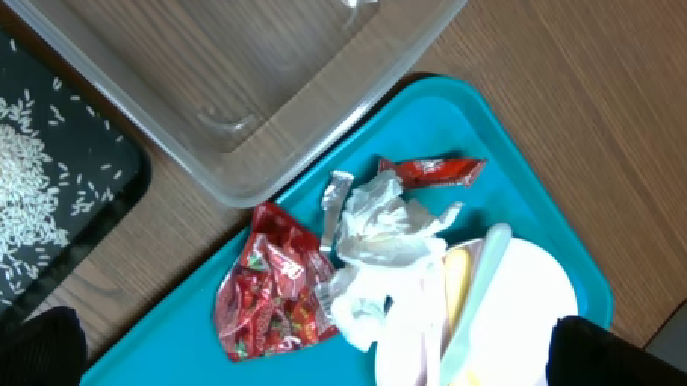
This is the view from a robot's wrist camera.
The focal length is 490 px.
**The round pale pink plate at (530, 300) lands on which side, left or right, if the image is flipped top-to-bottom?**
Right

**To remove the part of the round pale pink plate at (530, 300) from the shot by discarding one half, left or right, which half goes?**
Right

